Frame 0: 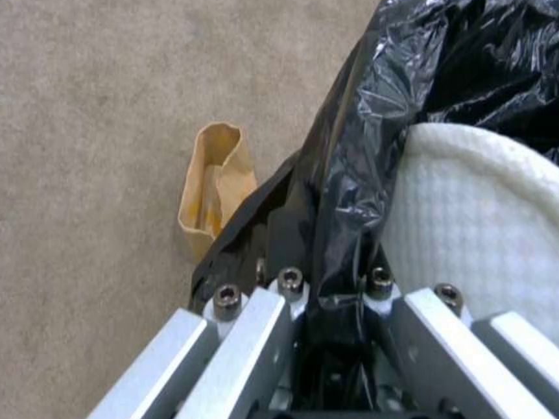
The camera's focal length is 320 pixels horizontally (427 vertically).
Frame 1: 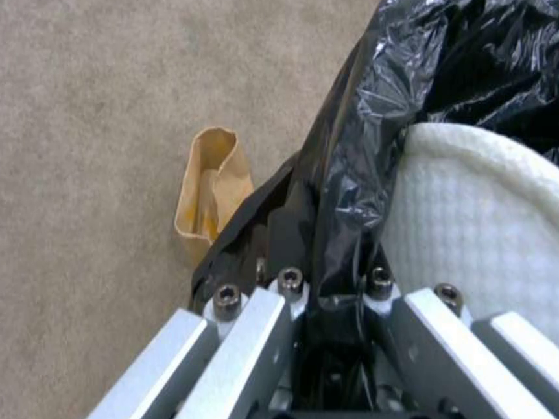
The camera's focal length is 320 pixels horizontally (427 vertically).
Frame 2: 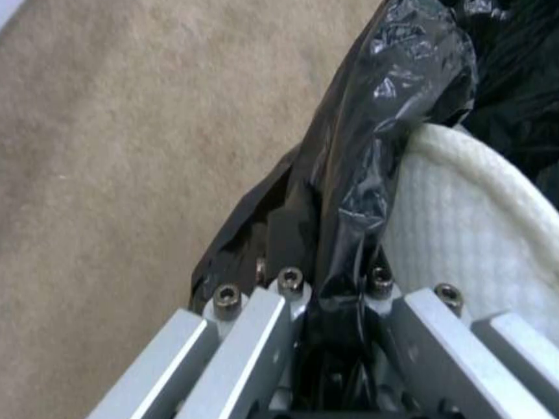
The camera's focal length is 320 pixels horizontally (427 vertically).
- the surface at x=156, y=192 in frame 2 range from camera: 47.0 centimeters
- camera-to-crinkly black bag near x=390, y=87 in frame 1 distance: 11.1 centimeters
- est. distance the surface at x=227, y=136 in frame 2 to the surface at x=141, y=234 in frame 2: 18.1 centimeters
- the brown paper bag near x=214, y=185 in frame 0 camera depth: 50.9 centimeters
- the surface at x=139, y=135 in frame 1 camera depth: 55.4 centimeters
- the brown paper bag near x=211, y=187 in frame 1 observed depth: 50.8 centimeters
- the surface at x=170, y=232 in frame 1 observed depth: 50.1 centimeters
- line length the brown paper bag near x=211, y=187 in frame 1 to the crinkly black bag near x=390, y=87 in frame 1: 42.3 centimeters
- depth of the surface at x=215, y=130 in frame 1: 50.6 centimeters
